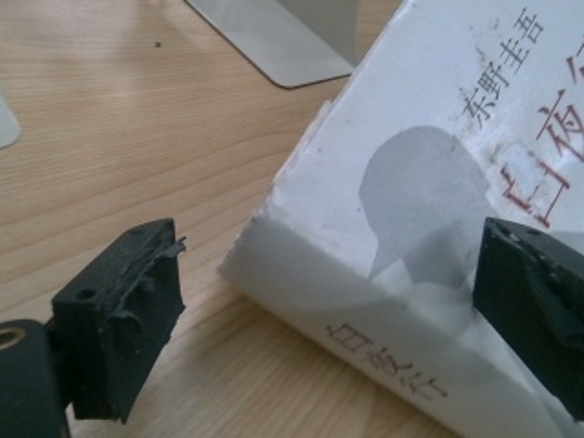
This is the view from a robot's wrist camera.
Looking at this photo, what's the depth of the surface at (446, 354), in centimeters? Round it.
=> 11cm
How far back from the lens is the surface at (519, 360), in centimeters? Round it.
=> 10cm
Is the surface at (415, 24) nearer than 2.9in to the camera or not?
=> no
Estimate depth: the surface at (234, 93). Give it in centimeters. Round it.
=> 23cm
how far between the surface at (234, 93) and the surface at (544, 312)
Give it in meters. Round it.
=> 0.20m
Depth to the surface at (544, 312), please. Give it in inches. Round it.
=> 3in
